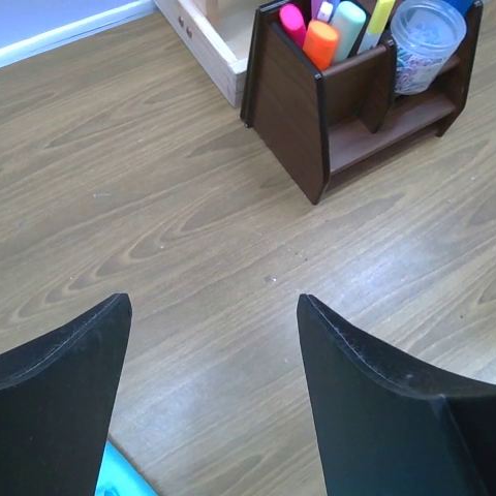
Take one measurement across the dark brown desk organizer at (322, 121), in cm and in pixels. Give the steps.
True span ≈ 23.0 cm
Edges: (243, 102), (465, 102)
Apparent span = 465 − 243 = 222 px
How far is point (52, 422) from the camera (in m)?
0.086
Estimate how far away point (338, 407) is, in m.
0.096
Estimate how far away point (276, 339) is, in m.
0.363
